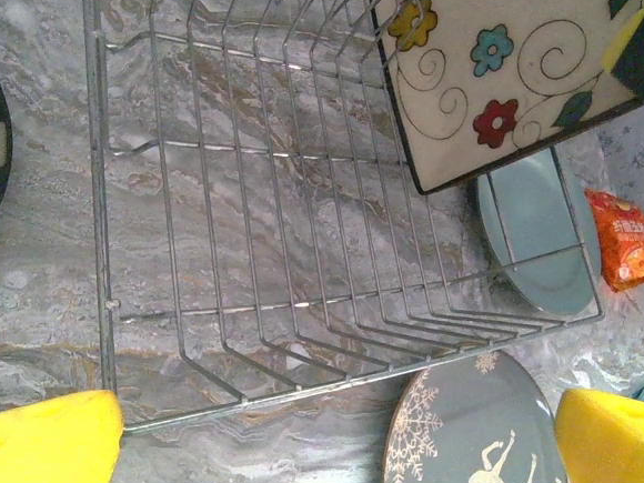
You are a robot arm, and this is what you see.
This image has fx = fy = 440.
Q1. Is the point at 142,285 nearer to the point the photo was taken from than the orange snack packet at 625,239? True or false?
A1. true

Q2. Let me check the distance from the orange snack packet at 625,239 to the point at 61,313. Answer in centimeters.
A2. I'd say 60.6 cm.

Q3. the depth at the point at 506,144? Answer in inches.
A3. Its depth is about 12.6 in.

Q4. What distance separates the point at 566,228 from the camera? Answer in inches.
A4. Somewhere near 21.0 in.

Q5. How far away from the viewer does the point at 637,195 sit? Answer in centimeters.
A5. Maybe 68.8 cm.

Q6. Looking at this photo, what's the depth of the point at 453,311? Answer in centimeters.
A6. It's 40.5 cm away.

